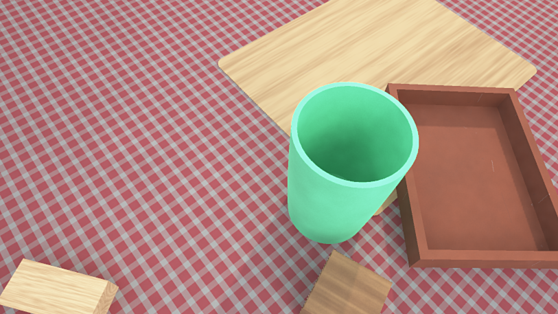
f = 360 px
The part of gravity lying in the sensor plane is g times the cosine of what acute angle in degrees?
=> 59
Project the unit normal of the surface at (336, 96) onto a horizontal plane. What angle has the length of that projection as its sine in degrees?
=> 90
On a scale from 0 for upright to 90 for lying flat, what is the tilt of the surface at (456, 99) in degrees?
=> 0
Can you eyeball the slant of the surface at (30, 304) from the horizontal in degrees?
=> 0
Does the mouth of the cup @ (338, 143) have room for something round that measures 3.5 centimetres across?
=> Yes
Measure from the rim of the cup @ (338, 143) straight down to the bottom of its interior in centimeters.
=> 11.1
